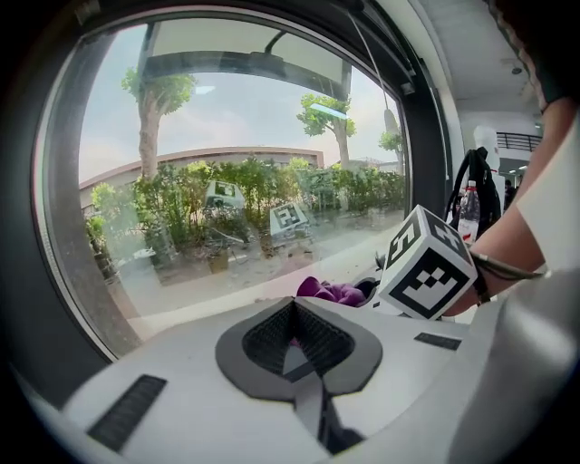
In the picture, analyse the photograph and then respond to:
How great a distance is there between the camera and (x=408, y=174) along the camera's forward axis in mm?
397

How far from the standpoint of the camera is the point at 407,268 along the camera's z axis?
0.279ft

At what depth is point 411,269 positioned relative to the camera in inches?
3.28

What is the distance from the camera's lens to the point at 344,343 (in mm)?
51

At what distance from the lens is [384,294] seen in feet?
0.310

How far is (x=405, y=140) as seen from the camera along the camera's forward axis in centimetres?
36.0

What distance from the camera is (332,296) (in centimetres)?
18.6

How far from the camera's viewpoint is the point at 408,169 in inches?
15.34
